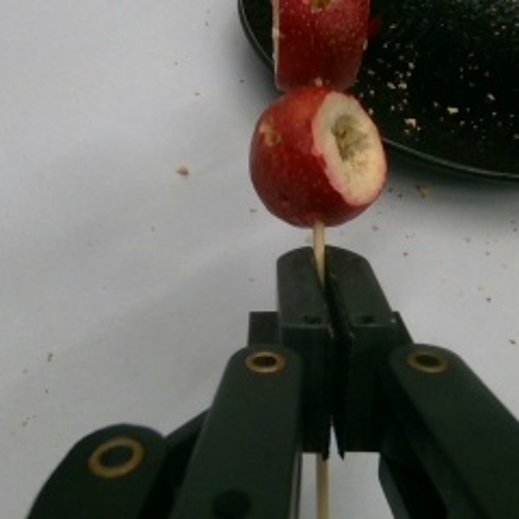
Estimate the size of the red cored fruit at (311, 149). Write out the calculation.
Real size ≈ 2.5 cm
Endpoints: (284, 95), (346, 218)
Size in the image = √((346 − 284)² + (218 − 95)²) = 138 px
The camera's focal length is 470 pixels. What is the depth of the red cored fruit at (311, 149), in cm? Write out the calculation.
Depth = focal length × real size ÷ size in the image = 470 × 2.5 ÷ 138 = 8.5 cm
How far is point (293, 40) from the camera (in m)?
0.09
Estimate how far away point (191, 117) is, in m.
0.20
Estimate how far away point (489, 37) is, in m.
0.25
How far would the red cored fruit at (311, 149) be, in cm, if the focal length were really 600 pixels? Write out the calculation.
Depth = focal length × real size ÷ size in the image = 600 × 2.5 ÷ 138 = 10.9 cm
